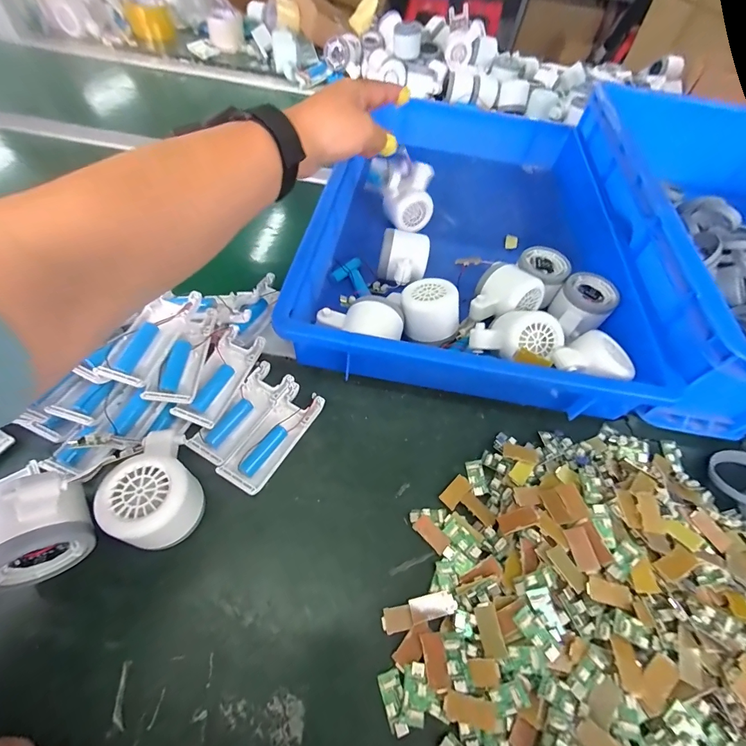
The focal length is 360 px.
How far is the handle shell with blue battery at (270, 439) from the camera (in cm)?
33.0
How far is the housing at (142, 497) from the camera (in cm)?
27.4
